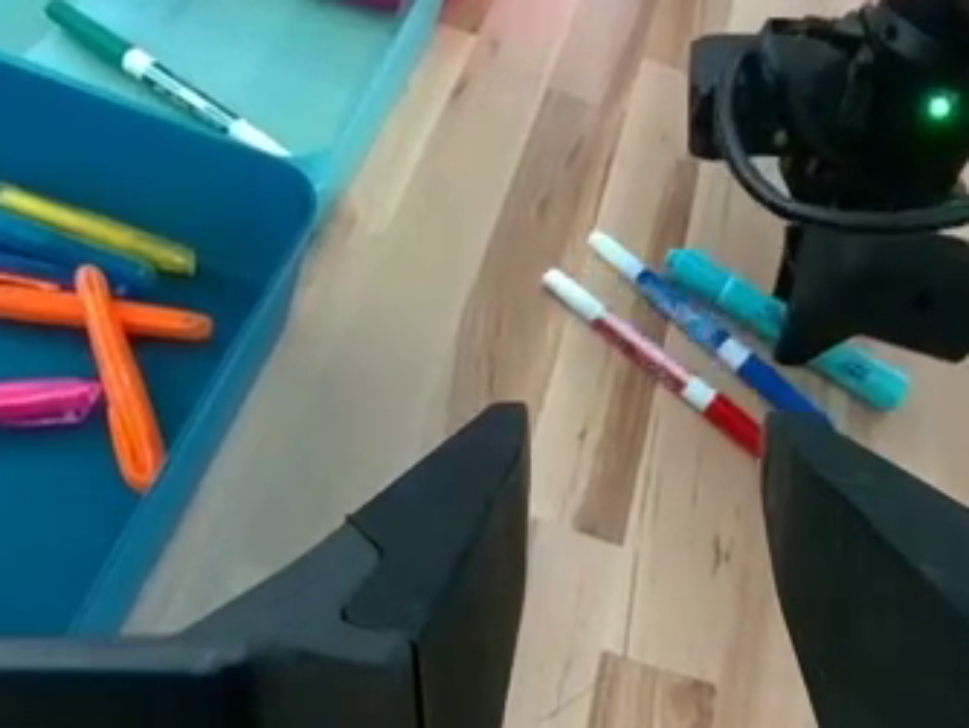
[request] To move the blue marker at (671, 303) toward the frame edge it is already nearest, should the wrist yaw left or right?
[reply] left
[request] The arm nudges the blue marker at (671, 303) directly toward the orange marker at (129, 404). In which image direction does the blue marker at (671, 303) move, left or right?
[reply] left
[request] To nudge the pink marker at (33, 401) with the gripper, which way should the gripper head, right or left, from the camera's view?
[reply] left
[request] For a person standing where the camera is and facing the same way, which hand, left or right, is farther from the pink marker at (33, 401)?
[reply] right
